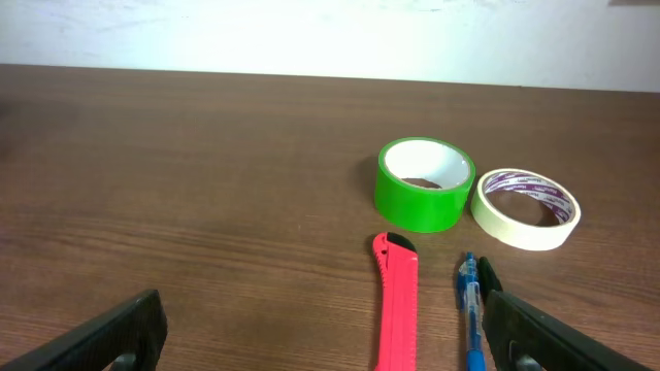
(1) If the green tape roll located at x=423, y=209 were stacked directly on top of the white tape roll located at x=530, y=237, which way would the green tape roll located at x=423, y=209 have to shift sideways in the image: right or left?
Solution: Right.
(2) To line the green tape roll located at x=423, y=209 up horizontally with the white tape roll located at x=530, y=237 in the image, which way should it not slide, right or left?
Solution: Left.
